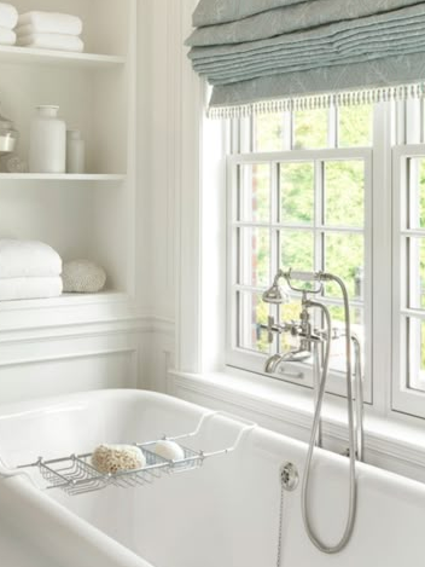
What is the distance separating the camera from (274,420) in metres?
2.82

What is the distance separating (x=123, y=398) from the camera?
294cm

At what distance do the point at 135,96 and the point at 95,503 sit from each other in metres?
1.44

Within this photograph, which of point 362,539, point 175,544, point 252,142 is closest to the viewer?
point 362,539

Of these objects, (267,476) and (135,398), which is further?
(135,398)

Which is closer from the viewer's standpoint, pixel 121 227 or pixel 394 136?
pixel 394 136

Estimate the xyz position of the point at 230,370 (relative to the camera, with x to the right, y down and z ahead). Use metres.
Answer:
(0.06, 0.30, 3.18)

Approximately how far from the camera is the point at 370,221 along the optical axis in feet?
8.49

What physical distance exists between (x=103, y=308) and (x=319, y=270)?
86 centimetres

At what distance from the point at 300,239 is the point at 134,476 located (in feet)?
3.13

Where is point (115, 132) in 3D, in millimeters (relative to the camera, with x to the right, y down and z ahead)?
(-370, -575, 3340)

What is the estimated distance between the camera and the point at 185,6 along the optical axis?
121 inches

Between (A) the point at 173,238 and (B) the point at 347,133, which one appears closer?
(B) the point at 347,133

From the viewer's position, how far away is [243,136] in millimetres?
3104

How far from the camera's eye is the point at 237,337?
10.4ft

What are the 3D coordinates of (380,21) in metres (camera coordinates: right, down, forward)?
(0.43, -0.67, 2.25)

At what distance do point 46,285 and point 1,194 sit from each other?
0.43m

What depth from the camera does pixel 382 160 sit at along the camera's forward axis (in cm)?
254

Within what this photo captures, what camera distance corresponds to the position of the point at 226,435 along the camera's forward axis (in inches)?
103

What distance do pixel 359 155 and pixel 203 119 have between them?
67 cm

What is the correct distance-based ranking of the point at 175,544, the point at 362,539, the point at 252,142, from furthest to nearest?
the point at 252,142 > the point at 175,544 > the point at 362,539

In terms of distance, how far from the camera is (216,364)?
3205 millimetres

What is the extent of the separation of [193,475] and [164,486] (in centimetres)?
10
